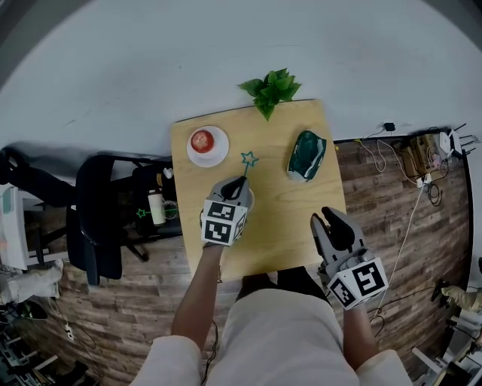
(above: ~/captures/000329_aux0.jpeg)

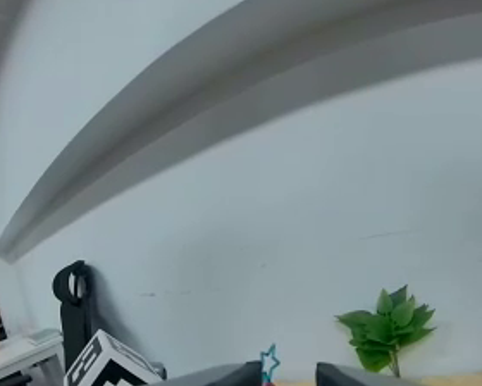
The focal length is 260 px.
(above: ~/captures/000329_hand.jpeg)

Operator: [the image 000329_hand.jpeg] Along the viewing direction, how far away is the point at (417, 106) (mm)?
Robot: 401 millimetres
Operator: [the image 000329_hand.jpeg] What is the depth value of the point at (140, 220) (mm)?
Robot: 819 millimetres
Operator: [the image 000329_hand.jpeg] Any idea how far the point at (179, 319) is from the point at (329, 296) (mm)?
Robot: 481 millimetres
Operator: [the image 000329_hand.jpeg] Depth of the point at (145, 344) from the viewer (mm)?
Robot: 853 millimetres
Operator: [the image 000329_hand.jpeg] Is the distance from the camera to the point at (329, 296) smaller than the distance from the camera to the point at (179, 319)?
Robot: yes
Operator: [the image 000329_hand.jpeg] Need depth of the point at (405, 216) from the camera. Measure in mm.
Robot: 409 millimetres
